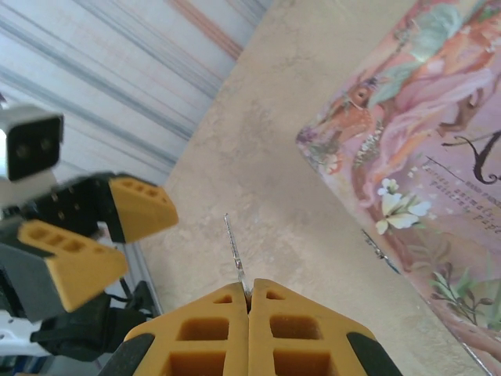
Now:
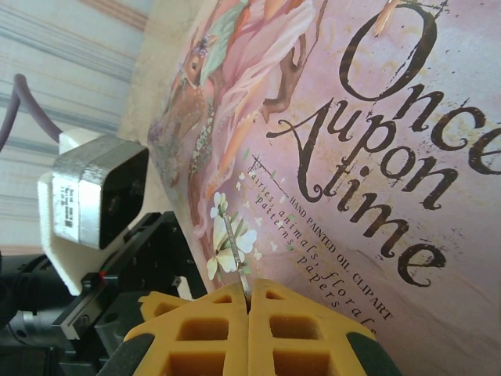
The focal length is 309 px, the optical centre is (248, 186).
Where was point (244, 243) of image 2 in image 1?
[417, 209]
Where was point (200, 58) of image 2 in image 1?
[368, 90]
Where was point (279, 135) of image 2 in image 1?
[455, 145]
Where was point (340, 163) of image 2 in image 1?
out of view
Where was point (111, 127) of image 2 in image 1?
[185, 134]
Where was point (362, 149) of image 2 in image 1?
out of view
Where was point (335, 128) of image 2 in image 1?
out of view
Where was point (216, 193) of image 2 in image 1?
[385, 179]
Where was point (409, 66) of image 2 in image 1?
out of view
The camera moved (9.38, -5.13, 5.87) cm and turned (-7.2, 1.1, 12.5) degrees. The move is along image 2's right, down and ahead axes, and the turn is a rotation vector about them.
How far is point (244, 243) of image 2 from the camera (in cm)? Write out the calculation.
In image 1: (417, 209)
Lens distortion: small
With the camera's turn undone = (417, 209) rotated by (7.2, -1.1, -12.5) degrees = (407, 134)
Shift in x = 407 - 244 = 163 px
Pixels from centre = 407 - 248 = 159 px
Depth = (focal length · move right - pixels from centre · move ahead) / shift = (309 · 9.38 - 159 · 5.87) / 163 = (2898.42 - 933.33) / 163 = 1965.09 / 163 = 12.1 cm
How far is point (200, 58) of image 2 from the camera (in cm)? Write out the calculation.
In image 1: (368, 90)
Lens distortion: small
With the camera's turn undone = (368, 90) rotated by (7.2, -1.1, -12.5) degrees = (339, 22)
Shift in x = 339 - 200 = 139 px
Pixels from centre = 339 - 248 = 91 px
Depth = (focal length · move right - pixels from centre · move ahead) / shift = (309 · 9.38 - 91 · 5.87) / 139 = (2898.42 - 534.17) / 139 = 2364.25 / 139 = 17.0 cm
